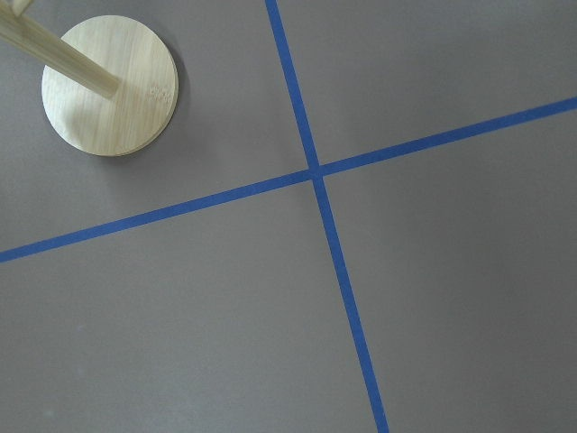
The distance from the camera to the surface at x=148, y=393 comes out to 40 cm.
The surface at x=506, y=319 is at a depth of 37 cm.
Seen from the camera, the surface at x=33, y=387 lies at a depth of 41 cm.
The scene depth at the surface at x=404, y=320 is 38 cm.
